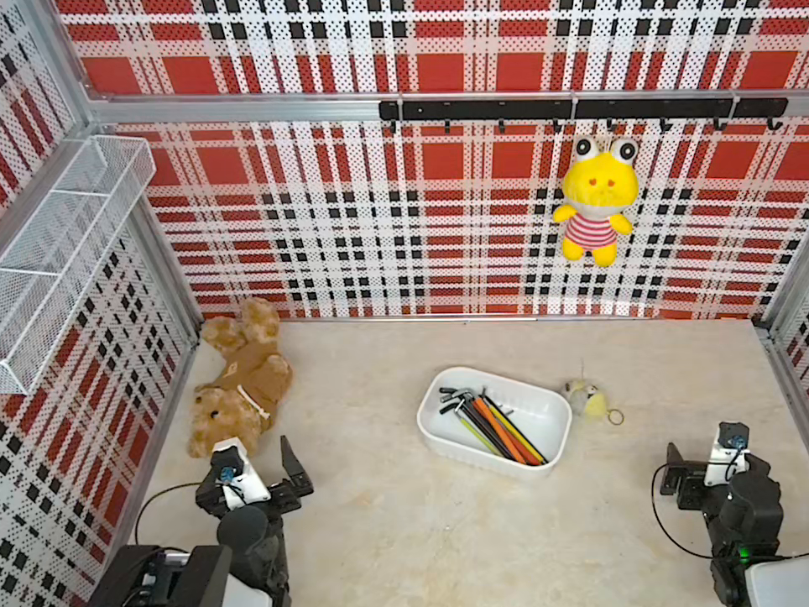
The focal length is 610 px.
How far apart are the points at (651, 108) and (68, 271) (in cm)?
80.9
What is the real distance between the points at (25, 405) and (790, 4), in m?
1.15
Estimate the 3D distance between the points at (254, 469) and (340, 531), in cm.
22.7
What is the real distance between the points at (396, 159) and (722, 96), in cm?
50.6
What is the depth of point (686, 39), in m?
0.86
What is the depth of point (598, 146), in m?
0.93
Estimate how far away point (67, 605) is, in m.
0.89
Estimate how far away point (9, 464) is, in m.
0.78
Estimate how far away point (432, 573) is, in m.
0.91
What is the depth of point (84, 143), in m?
0.88
